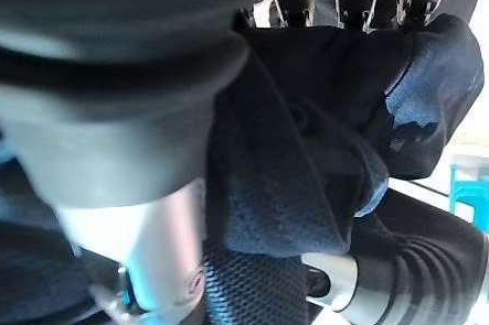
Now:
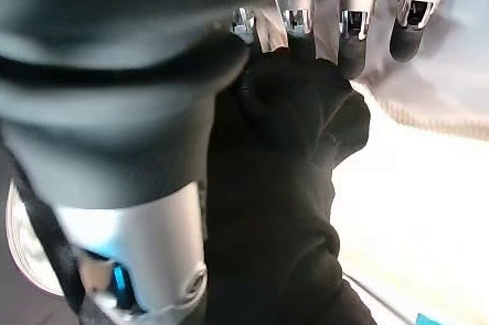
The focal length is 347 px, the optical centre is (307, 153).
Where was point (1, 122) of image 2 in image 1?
on the gripper
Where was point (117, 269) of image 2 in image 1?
on the gripper
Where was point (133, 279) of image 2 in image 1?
on the gripper
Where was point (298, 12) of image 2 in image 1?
on the gripper
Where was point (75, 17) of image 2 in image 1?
on the gripper
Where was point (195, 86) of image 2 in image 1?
on the gripper
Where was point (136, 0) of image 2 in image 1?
on the gripper
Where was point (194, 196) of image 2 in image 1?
on the gripper
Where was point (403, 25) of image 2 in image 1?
on the gripper
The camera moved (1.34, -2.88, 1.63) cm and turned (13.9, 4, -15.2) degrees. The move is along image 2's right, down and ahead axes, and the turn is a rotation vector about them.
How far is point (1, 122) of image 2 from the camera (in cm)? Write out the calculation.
Same point in image 1: it moves with the camera, so can't triangulate
Depth: about 5.4 cm
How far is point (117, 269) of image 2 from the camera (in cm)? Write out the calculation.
Same point in image 1: it moves with the camera, so can't triangulate
Depth: about 7.2 cm
